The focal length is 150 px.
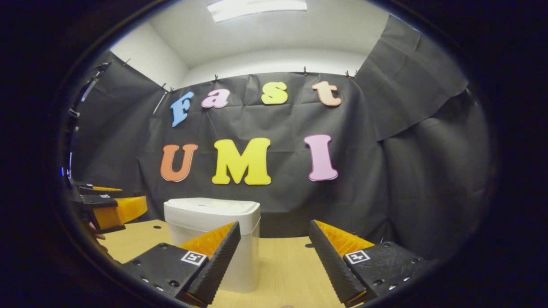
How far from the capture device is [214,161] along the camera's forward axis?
2.748 feet

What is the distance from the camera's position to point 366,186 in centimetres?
70.0

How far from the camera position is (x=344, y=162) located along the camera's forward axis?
2.494 ft

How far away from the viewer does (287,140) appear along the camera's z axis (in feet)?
2.805

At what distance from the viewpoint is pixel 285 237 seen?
2.232 feet

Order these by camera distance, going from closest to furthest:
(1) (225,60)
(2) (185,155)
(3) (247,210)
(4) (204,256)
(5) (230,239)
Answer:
(4) (204,256) < (5) (230,239) < (3) (247,210) < (2) (185,155) < (1) (225,60)

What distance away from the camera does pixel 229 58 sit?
1.752 meters

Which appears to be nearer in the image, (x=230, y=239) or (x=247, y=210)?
(x=230, y=239)

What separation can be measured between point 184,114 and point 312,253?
136.1 centimetres

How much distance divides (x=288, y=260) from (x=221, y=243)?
0.514 metres

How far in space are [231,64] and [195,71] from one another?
70.9 cm

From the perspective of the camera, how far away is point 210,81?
3.694ft

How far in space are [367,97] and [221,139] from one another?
3.570 ft

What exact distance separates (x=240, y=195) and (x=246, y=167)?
0.183 meters

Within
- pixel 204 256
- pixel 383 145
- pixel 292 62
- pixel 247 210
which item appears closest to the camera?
pixel 204 256

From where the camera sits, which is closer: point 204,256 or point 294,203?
point 204,256

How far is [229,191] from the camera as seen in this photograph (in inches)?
30.62

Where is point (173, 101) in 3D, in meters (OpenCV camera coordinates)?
(-0.976, -0.603, 1.058)

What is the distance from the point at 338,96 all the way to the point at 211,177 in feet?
3.567

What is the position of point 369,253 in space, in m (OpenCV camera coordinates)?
(0.064, 0.075, 0.056)

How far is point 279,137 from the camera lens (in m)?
0.866

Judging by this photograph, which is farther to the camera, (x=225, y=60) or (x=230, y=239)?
(x=225, y=60)

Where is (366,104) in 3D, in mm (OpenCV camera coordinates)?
(673, -424, 827)
